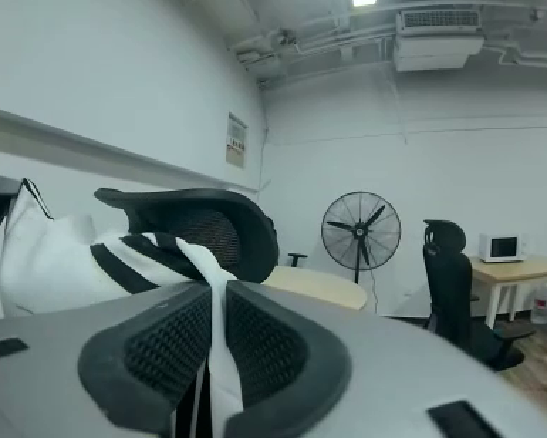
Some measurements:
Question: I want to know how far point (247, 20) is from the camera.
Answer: 1.711 meters

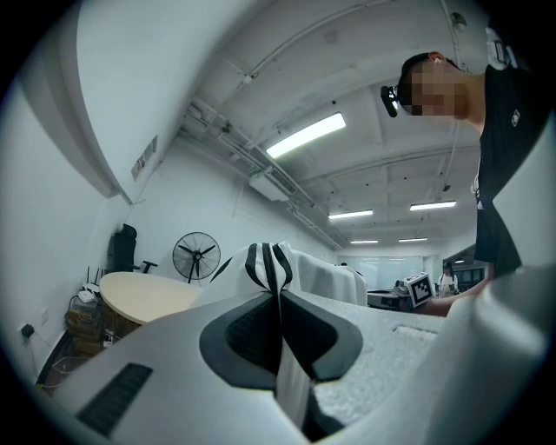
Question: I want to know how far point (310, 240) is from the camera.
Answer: 5.561 meters

